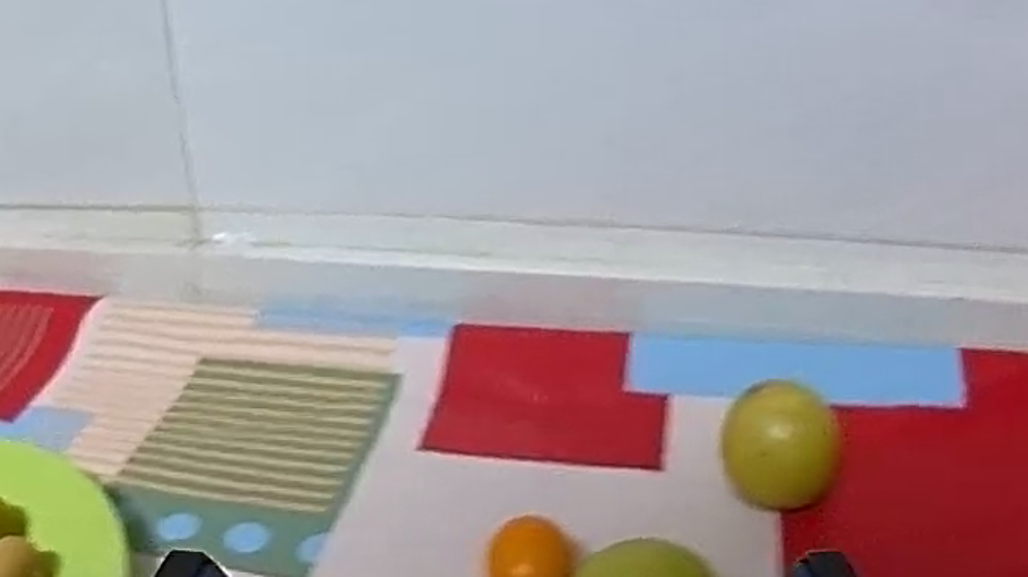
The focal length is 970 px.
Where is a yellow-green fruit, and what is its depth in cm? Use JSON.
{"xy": [784, 435], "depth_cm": 35.3}
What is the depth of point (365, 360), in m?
0.463
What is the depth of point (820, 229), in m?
0.446
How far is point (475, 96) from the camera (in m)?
0.445
